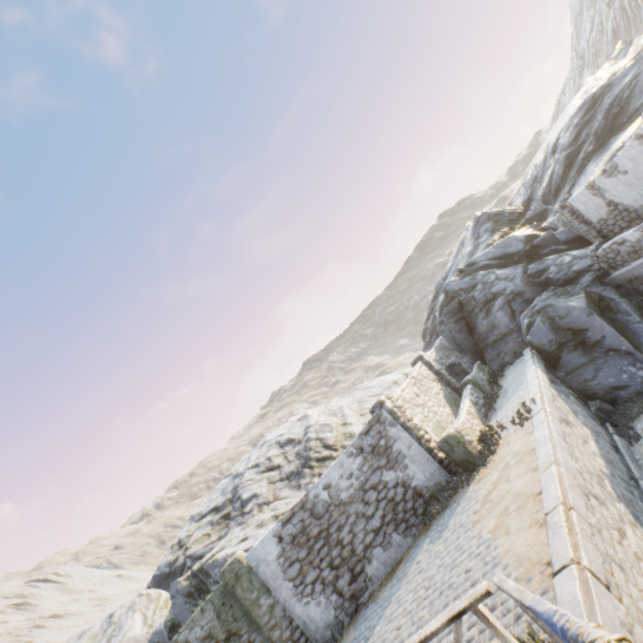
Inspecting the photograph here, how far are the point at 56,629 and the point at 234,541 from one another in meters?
40.6

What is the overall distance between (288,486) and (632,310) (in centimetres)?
1530

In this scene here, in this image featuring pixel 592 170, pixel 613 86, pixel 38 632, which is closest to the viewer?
pixel 592 170

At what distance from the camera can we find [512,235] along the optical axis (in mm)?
21289

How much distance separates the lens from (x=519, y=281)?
18925 mm

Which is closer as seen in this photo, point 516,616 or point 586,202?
point 516,616

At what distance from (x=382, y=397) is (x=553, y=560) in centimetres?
779

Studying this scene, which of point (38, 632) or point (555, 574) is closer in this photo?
point (555, 574)

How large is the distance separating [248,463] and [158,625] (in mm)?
9653

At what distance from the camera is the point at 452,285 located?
73.7 ft

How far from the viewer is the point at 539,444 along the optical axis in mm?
9772

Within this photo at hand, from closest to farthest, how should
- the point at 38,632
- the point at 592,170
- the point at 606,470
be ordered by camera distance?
the point at 606,470, the point at 592,170, the point at 38,632

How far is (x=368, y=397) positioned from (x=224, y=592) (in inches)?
636

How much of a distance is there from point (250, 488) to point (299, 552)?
8820mm

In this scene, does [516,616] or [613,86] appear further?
[613,86]

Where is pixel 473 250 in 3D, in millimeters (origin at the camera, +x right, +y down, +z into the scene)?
(9223, -4372, 26134)

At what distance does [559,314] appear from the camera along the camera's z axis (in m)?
17.2

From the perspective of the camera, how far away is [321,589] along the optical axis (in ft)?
41.0

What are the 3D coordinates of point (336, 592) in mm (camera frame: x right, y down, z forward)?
(435, 7027, 12462)

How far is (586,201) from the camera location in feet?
52.1

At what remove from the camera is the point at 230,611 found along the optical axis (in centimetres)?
1233

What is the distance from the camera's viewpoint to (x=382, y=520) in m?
13.0

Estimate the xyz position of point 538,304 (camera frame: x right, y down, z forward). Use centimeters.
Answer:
(885, -76, 1774)
